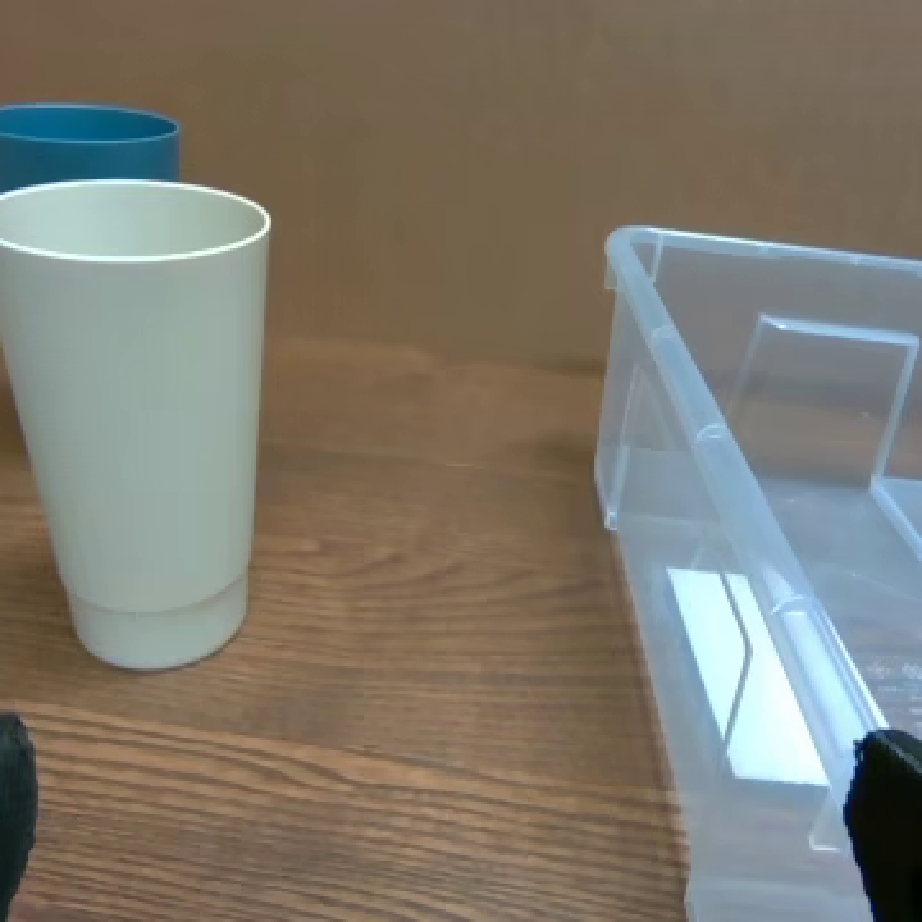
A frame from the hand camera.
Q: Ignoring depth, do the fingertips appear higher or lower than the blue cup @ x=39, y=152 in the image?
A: In the image, the fingertips appear lower than the blue cup @ x=39, y=152.
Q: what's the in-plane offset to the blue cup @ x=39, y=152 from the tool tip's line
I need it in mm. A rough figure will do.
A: Move 171 mm left and 37 mm up.
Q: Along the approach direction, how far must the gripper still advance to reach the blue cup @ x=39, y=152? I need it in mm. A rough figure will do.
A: 295 mm or so.
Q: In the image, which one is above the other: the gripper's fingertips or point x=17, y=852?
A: The gripper's fingertips appear above point x=17, y=852 in the image.
